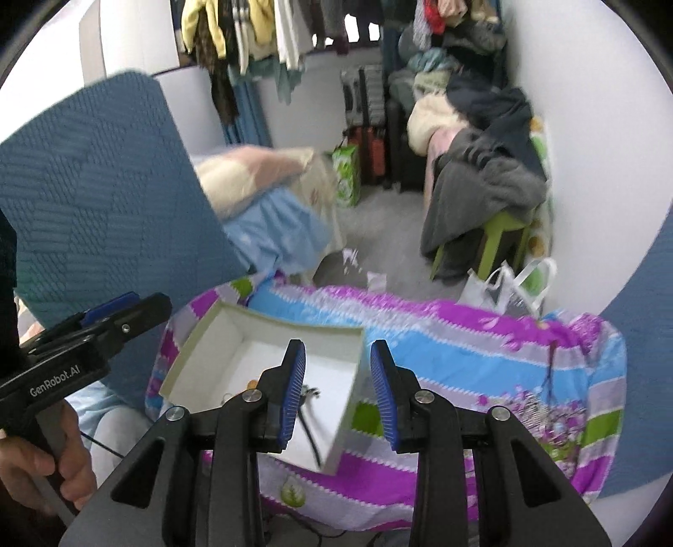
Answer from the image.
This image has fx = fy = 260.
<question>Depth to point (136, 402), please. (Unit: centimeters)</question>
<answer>Estimated at 27.9 cm.</answer>
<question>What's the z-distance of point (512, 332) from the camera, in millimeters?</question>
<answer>About 373 mm.</answer>
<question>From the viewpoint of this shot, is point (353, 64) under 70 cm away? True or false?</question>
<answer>false</answer>
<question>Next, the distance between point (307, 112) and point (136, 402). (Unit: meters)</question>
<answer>Best guess: 2.441 m.</answer>
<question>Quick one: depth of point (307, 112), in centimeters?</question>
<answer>Approximately 200.1 cm.</answer>
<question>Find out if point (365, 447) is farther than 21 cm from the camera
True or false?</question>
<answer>true</answer>
